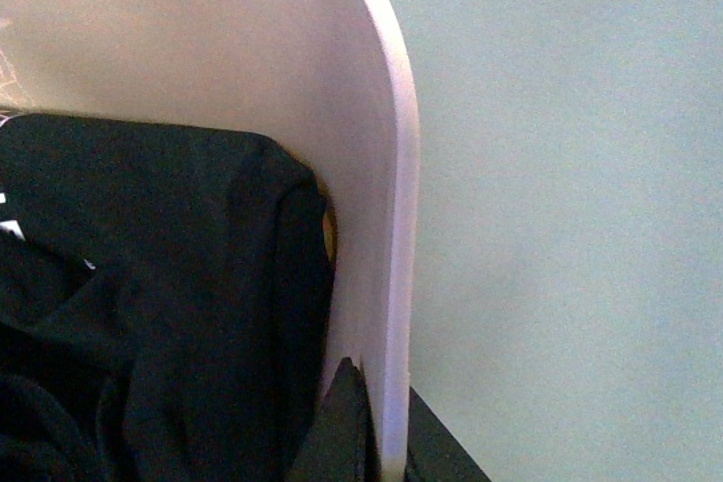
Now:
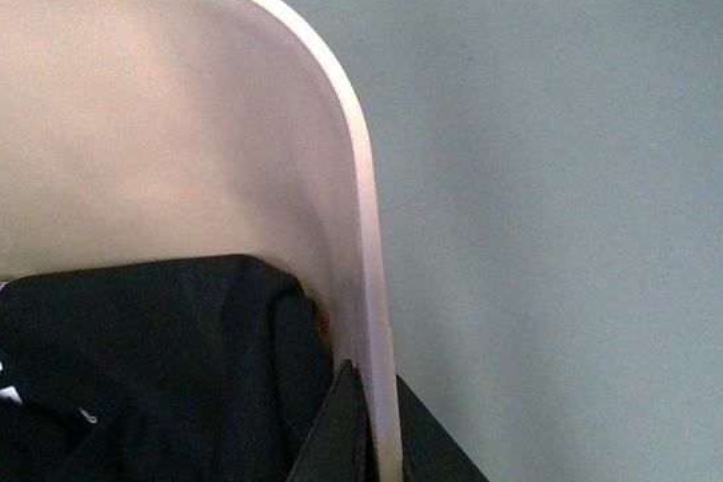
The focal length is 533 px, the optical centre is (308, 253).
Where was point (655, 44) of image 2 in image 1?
out of view
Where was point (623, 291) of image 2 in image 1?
[555, 57]
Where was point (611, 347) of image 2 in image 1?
[531, 104]
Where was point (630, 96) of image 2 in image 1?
out of view
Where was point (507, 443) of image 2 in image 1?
[424, 169]
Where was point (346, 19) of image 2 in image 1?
out of view
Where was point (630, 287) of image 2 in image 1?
[562, 55]
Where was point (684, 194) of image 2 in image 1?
out of view
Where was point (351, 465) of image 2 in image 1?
on the gripper
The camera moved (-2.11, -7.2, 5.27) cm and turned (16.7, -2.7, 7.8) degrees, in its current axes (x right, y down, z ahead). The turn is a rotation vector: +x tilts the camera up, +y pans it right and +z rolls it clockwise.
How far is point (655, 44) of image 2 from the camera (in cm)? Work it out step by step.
Same point in image 1: out of view, so can't triangulate
Estimated depth ≈ 38.6 cm
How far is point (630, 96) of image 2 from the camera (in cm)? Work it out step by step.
Same point in image 1: out of view, so can't triangulate
Estimated depth ≈ 37.2 cm
